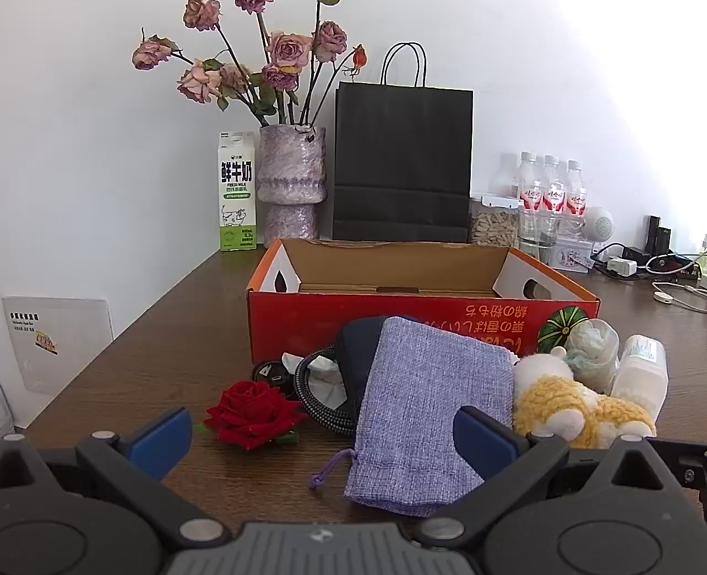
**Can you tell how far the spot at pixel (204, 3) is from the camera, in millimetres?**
543 mm

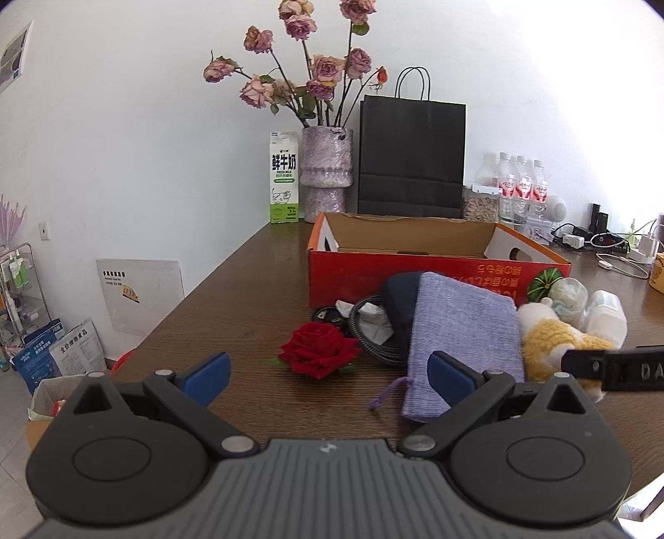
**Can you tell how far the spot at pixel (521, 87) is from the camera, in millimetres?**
656 mm

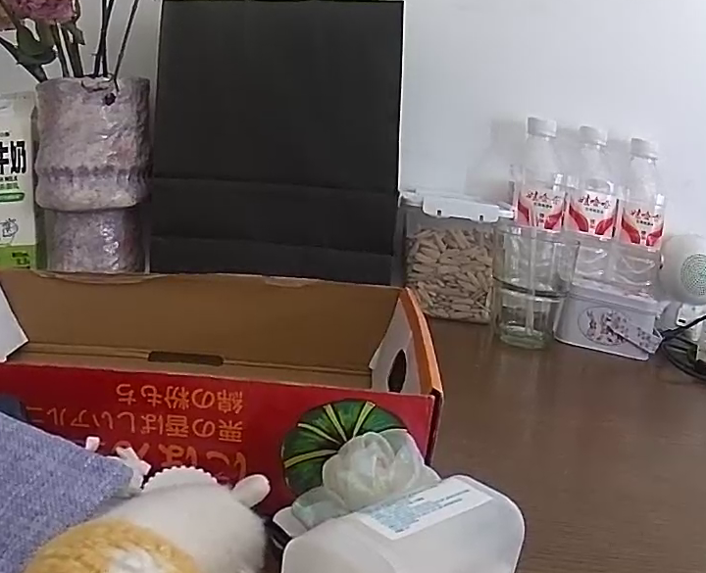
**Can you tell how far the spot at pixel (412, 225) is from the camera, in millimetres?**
747 mm

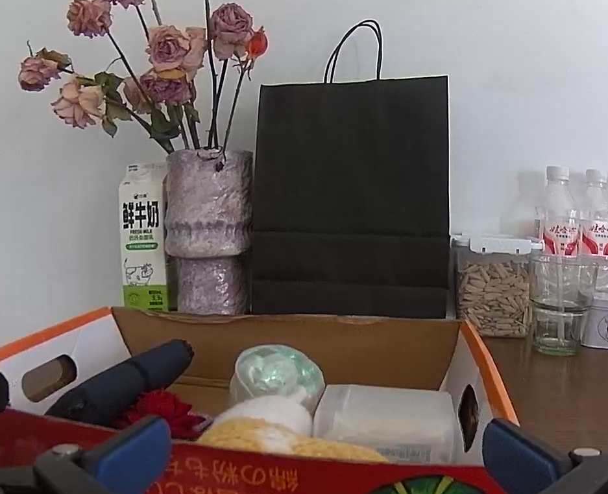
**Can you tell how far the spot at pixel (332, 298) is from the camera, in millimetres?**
612 mm

